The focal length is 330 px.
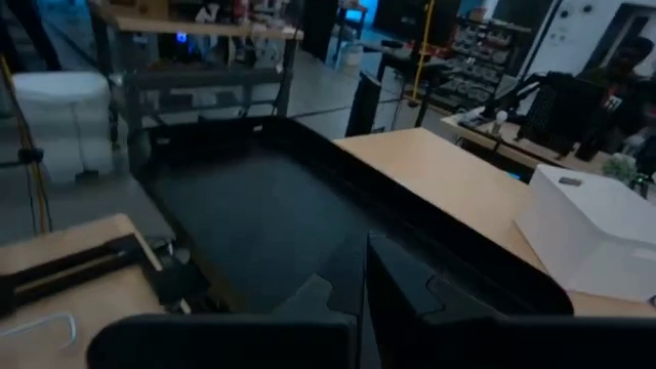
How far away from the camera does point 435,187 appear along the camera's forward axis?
1285mm

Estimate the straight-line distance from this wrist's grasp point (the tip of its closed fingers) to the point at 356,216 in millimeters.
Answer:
267

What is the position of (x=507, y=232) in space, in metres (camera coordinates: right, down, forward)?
(0.593, 0.153, 1.115)

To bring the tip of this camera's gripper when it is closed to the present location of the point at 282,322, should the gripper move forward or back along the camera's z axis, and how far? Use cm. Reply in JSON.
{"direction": "back", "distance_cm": 7.4}

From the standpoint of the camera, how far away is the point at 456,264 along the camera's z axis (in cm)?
33.8

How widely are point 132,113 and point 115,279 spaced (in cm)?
179.3

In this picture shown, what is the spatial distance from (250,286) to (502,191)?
1358mm

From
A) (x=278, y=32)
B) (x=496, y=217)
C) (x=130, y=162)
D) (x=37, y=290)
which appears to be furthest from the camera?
(x=278, y=32)

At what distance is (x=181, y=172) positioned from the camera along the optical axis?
37.6 cm

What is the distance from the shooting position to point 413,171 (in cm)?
136.3

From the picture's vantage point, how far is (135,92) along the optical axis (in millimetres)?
2072

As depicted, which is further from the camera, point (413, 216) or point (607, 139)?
point (607, 139)

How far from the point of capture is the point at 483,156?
1.97 metres

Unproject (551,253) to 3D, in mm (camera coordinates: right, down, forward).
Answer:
(642, 195, 964)

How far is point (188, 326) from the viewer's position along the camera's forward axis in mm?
35

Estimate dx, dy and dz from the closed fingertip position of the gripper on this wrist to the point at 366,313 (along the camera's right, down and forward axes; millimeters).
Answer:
(18, 81, 153)

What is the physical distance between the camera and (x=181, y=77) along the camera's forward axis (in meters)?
2.17

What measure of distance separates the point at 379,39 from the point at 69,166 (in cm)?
235.3

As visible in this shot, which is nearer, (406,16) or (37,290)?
(37,290)

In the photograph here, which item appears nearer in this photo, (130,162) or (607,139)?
(130,162)

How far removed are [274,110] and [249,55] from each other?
461mm

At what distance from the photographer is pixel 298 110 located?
136.63 inches

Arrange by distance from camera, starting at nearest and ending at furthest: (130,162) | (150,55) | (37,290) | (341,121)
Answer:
(130,162) → (37,290) → (150,55) → (341,121)

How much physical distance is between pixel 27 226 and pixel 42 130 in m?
0.53

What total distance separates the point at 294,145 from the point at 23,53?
3487 millimetres

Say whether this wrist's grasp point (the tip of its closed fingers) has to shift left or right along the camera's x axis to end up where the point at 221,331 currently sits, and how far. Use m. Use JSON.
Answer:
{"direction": "left", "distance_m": 0.022}

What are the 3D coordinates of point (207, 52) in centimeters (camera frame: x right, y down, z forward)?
(-91.0, -98.9, 246.1)
